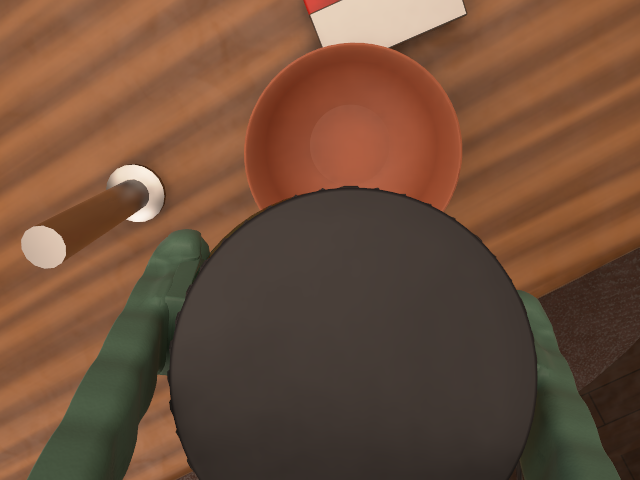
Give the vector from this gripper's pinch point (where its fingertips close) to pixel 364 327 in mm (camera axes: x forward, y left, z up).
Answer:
(-61, -1, 3)

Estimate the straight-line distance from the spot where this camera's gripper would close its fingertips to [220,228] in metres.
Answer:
0.388

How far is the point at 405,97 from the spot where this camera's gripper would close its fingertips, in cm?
34.1

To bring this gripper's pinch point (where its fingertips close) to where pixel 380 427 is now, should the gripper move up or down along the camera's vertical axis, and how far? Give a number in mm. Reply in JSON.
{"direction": "down", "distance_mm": 18}

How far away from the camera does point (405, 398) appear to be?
0.113 meters

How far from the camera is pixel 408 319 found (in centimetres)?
11.5

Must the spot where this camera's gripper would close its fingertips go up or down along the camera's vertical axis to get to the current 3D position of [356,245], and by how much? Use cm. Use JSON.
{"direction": "up", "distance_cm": 2.1}

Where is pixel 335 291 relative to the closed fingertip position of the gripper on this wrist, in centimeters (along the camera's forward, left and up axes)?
(-6.0, 0.5, 1.1)

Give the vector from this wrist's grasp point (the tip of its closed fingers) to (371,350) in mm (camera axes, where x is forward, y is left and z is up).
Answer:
(-61, -2, -2)

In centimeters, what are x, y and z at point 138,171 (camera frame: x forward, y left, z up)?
(52.1, 18.2, 6.9)

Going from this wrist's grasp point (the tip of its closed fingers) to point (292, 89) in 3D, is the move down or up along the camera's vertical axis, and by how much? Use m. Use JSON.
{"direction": "up", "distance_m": 0.156}

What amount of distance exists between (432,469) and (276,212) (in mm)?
65

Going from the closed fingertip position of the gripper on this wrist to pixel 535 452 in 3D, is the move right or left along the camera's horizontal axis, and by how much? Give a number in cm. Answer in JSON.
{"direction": "right", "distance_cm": 4.2}

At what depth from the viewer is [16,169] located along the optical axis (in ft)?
1.746

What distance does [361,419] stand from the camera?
112 millimetres

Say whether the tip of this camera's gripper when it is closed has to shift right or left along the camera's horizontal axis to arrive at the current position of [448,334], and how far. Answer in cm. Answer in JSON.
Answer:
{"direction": "right", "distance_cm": 2.0}

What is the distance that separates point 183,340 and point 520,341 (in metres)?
0.074

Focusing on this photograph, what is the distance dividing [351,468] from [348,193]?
0.196 ft

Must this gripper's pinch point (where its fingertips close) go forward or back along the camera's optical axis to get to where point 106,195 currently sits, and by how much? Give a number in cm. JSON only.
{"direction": "forward", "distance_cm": 27.9}

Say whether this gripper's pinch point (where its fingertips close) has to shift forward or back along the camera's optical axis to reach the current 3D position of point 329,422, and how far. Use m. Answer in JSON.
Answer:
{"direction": "back", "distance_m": 0.064}
